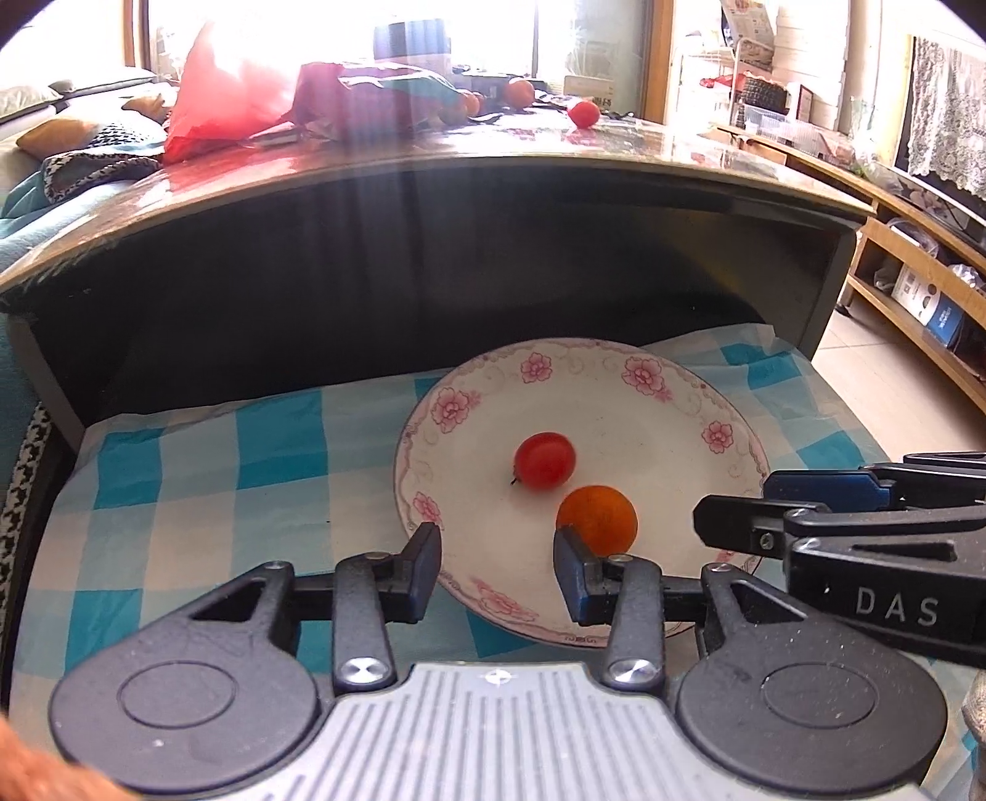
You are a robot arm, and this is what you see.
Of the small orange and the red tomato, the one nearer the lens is the small orange.
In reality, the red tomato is 3.0 cm wide.
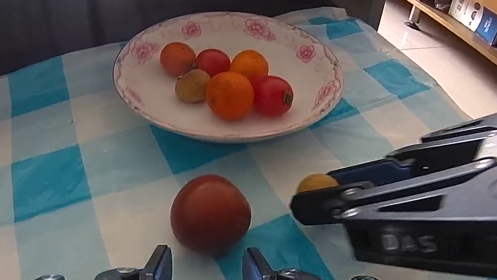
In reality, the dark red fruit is 4.1 cm wide.
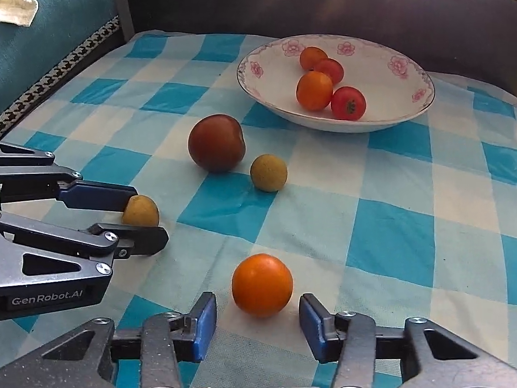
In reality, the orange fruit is 2.7 cm wide.
